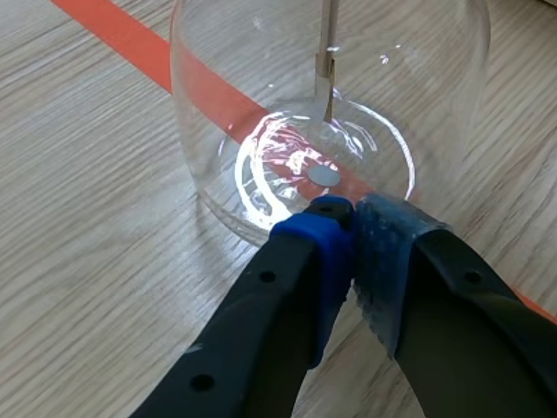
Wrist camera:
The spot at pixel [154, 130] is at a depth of 8.5 inches.
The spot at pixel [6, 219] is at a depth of 7.7 inches.
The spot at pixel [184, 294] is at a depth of 7.0 inches.
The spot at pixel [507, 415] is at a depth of 2.9 inches.
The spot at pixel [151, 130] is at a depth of 8.5 inches.
